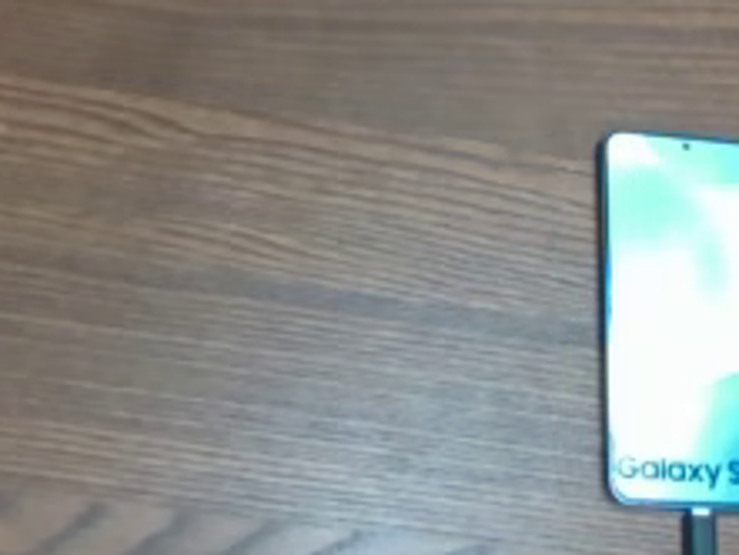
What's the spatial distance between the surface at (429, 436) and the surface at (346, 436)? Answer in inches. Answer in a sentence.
My estimate is 1.3 inches.

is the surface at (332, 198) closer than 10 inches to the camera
no

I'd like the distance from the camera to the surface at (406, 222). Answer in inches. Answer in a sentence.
The depth is 17.6 inches.

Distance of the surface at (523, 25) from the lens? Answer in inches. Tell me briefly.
18.9 inches.

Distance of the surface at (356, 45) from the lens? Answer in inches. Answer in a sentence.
The surface at (356, 45) sits about 18.4 inches away.

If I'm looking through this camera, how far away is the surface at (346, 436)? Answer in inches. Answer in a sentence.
The depth is 16.4 inches.

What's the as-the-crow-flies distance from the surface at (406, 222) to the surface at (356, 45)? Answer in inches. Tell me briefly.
About 3.3 inches.

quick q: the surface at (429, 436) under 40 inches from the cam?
yes

